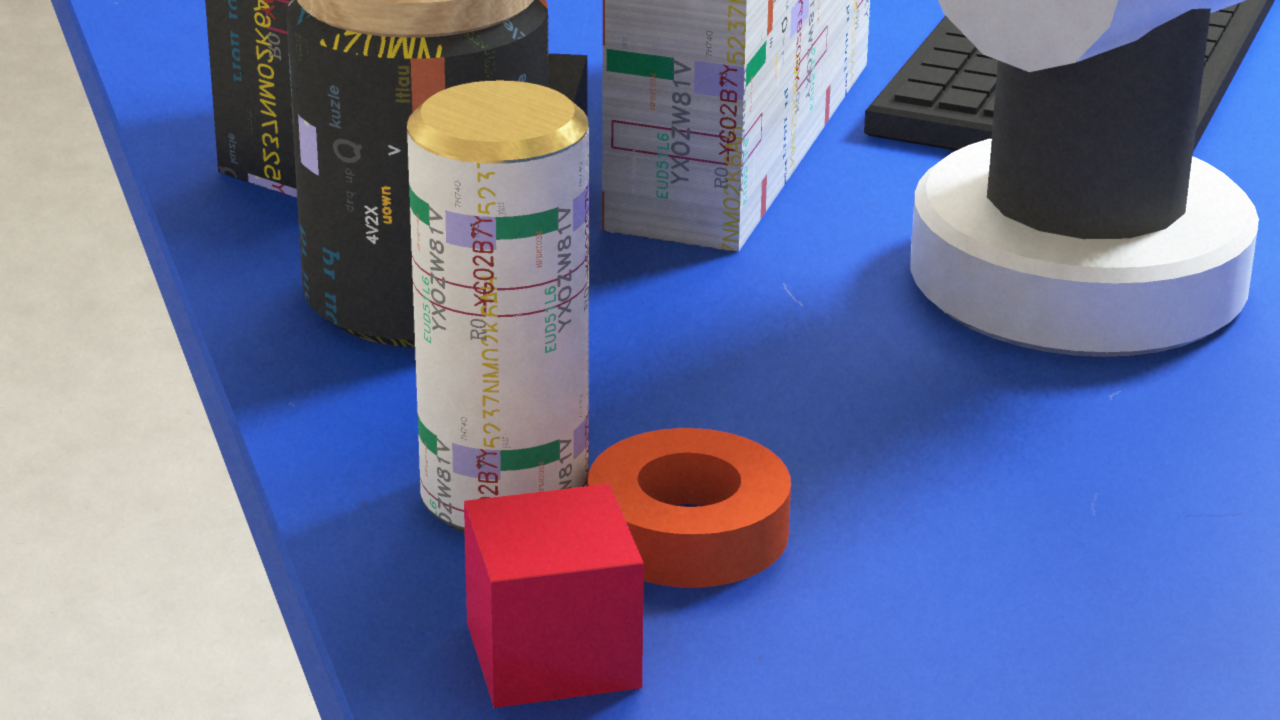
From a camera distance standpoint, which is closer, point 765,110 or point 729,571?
point 729,571

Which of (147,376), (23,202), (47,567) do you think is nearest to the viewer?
(47,567)

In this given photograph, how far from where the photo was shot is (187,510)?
2440mm

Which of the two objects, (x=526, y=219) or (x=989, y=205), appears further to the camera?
(x=989, y=205)

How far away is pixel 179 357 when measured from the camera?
2.70m

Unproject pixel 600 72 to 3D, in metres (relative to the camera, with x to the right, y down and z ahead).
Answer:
(-0.017, -0.126, 1.126)

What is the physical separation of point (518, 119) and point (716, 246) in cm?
23.8

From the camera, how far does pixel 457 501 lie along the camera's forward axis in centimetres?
78.9

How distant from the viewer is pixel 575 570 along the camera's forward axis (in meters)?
0.70

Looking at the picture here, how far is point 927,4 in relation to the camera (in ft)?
3.94

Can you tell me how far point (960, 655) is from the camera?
0.74 metres

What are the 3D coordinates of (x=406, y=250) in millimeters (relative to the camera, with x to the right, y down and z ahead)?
(-80, -37, 879)

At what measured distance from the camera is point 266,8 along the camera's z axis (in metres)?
0.98

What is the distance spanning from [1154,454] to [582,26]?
1.391 feet

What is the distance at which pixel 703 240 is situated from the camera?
38.35 inches

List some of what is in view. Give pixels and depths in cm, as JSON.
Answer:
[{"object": "cube", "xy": [554, 595], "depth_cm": 70.6}]

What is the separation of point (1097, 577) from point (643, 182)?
27.0 centimetres

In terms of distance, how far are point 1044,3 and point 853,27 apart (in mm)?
248
